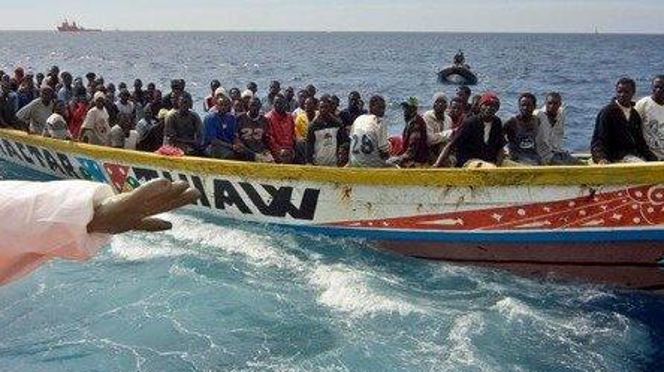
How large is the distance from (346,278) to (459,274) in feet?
4.18

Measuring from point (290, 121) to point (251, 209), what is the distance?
6.97 feet

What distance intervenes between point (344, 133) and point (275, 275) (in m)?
2.96

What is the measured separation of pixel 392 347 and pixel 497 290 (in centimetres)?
172

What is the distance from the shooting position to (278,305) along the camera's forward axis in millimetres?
7708

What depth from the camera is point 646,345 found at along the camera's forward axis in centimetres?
683

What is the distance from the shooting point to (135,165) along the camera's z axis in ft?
33.8

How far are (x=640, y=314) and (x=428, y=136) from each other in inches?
126

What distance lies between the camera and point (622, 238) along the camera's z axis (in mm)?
7376

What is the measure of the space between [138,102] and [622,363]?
1001 cm

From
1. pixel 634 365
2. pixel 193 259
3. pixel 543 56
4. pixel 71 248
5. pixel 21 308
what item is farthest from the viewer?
pixel 543 56

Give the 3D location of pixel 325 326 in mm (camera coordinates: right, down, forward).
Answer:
(-73, 1397, 7187)

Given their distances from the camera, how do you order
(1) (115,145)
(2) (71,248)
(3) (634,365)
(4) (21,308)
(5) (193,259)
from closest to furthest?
1. (2) (71,248)
2. (3) (634,365)
3. (4) (21,308)
4. (5) (193,259)
5. (1) (115,145)

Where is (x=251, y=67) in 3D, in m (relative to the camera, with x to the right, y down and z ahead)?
(-6.50, -9.45, 59.03)

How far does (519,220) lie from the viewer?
25.4ft

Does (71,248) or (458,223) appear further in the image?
(458,223)

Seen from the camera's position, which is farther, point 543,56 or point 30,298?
point 543,56

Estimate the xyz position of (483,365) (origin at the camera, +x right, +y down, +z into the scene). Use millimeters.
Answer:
(1314, 1566, 6361)

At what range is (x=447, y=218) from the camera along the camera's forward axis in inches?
320

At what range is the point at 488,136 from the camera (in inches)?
328

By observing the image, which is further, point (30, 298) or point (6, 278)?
point (30, 298)

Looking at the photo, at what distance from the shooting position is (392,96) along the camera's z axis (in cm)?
3532

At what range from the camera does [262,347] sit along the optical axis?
6762 mm
